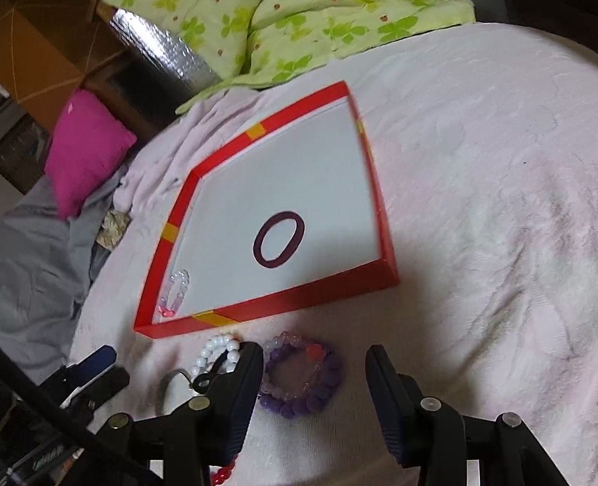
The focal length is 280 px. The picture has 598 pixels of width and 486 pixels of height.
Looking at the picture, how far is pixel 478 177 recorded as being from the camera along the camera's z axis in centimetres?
17.2

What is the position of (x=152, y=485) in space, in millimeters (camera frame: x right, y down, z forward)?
(-38, 58, 43)

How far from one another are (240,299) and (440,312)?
153 millimetres

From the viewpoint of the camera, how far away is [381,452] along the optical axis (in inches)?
4.27

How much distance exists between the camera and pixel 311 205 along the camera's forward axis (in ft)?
0.779

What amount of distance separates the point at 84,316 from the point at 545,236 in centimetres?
81.4

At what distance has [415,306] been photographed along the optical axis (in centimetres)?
14.7

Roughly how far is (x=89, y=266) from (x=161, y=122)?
59.9 centimetres

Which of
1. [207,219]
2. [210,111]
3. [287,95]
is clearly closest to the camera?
[207,219]

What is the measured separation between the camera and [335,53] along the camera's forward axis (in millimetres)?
503

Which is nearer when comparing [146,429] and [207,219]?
[146,429]

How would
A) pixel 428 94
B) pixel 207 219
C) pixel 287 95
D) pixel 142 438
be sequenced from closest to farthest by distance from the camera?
pixel 142 438 < pixel 428 94 < pixel 207 219 < pixel 287 95

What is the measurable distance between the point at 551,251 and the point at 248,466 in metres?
0.235

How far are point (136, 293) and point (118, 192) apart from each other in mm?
465

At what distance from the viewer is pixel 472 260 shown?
0.467 ft

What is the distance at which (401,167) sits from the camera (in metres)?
0.215

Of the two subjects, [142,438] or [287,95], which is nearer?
[142,438]

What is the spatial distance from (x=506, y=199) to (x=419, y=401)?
15.3cm

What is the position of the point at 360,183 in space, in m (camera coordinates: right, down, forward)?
(0.049, -0.049, 0.222)

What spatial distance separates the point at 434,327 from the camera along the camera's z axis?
0.438ft

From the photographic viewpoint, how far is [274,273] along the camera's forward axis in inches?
8.59

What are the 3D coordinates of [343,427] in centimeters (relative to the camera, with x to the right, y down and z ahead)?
(2.4, 9.9, 12.7)

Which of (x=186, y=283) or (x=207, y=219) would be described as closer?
(x=186, y=283)
